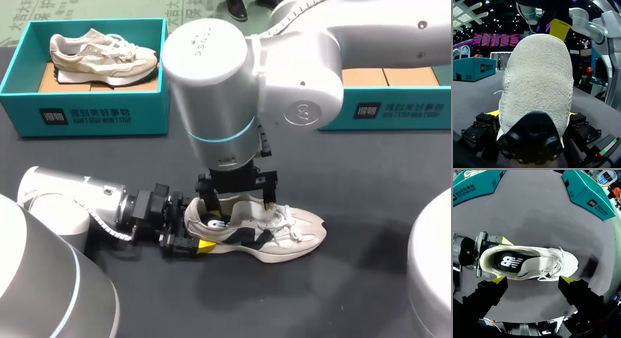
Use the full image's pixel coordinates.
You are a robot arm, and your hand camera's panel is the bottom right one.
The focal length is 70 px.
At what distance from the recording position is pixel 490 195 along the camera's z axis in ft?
0.685

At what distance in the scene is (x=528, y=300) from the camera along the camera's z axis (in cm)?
24.2

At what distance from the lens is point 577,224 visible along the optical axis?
291mm

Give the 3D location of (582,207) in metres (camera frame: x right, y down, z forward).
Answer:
(0.269, -0.265, 0.307)

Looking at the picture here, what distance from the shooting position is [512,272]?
19.5 centimetres

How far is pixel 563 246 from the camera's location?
0.272 m

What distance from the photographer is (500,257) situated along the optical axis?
187 millimetres

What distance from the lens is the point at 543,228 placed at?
25.7cm

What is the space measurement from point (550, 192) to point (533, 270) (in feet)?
1.186

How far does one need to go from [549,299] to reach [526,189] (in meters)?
0.495

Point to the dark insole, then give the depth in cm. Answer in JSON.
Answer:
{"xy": [508, 261], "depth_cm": 19.4}

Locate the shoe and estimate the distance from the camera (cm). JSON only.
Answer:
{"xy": [534, 263], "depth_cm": 17.3}

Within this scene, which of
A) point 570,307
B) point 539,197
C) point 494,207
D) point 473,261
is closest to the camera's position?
point 473,261

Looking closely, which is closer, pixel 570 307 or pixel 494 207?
pixel 494 207

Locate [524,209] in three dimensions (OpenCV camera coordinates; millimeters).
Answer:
(-44, -166, 243)

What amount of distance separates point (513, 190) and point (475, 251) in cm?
30.3

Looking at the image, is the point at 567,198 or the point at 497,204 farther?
the point at 567,198

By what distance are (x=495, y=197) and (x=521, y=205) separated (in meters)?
0.137

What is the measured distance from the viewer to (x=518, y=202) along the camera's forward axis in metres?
0.238
